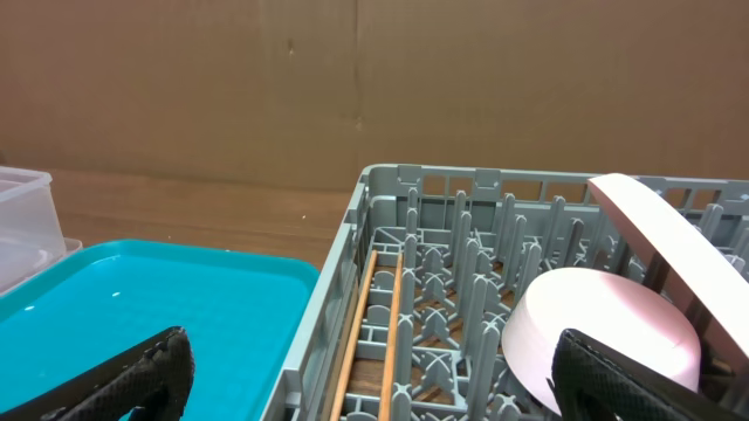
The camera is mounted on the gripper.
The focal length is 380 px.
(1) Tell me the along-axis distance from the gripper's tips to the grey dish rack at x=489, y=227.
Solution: Close to 14.2 inches.
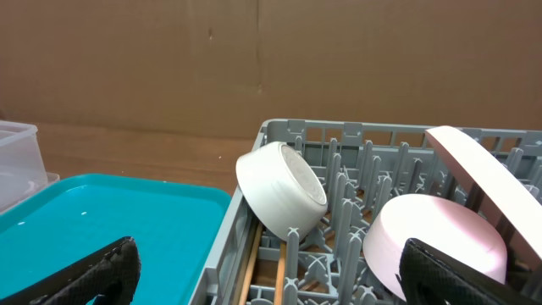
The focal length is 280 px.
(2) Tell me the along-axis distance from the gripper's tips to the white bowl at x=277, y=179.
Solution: Close to 6.4 inches.
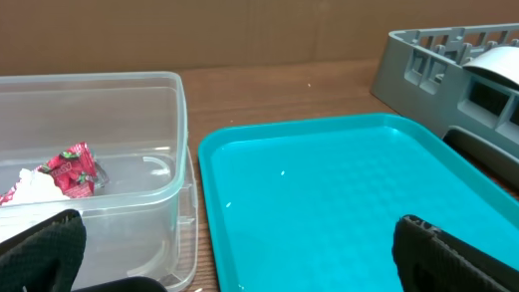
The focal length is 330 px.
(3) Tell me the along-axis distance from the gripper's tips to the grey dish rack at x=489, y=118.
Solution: Close to 10.3 inches.
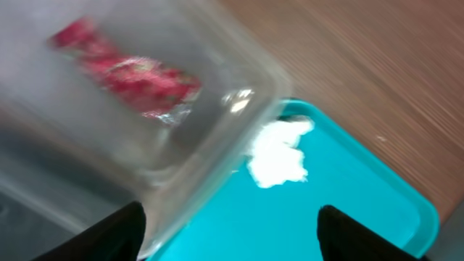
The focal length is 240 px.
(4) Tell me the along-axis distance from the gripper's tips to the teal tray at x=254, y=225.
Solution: Close to 5.8 inches.
